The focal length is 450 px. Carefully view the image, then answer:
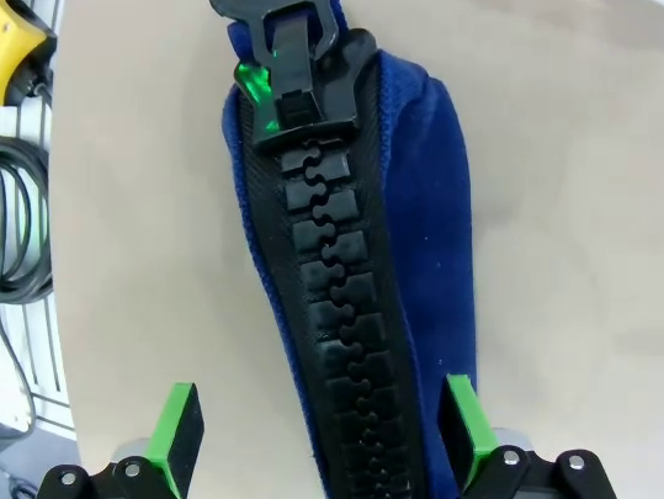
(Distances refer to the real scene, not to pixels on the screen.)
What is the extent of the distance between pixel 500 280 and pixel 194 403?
4.95 inches

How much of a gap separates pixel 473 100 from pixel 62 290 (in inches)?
8.06

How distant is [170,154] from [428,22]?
11.5 cm

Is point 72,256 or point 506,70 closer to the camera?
point 506,70

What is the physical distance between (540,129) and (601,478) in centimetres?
12.8

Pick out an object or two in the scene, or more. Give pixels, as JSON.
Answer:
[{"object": "pouch", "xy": [412, 203]}]

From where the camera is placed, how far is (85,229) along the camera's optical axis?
18.4cm

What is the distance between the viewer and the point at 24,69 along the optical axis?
269mm

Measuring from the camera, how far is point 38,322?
35.0 cm

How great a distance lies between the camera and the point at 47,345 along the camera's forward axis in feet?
1.170

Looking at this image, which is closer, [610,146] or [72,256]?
[610,146]

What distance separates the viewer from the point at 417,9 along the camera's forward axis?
0.152 metres

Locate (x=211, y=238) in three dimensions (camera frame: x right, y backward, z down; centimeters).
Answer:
(-5.0, -18.0, -0.5)

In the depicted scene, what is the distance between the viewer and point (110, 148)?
0.174 metres

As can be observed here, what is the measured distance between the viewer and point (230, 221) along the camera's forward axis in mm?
178

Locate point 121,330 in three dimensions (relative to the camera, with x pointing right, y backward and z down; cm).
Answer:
(-10.0, -19.5, 3.8)

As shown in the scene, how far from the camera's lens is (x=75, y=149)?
0.176 meters
